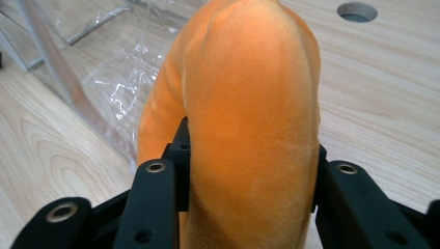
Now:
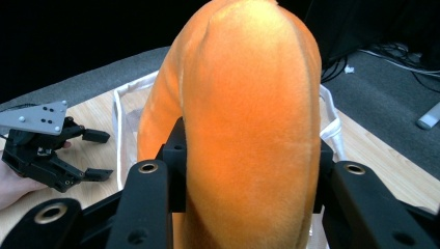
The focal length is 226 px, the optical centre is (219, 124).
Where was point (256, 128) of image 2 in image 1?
moved
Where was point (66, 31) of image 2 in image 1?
out of view
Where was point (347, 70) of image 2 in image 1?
out of view
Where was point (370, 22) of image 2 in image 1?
out of view
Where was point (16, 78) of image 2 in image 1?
out of view
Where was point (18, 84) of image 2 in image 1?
out of view
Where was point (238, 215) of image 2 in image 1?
moved
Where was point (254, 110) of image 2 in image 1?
moved
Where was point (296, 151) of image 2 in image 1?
moved
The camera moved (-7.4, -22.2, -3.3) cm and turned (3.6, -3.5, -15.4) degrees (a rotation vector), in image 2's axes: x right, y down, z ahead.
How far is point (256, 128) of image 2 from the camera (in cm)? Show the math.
Same point in image 1: it moved, so can't triangulate
Estimated depth ≈ 6.5 cm
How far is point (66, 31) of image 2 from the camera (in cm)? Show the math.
Same point in image 1: out of view, so can't triangulate
Estimated depth ≈ 103.1 cm
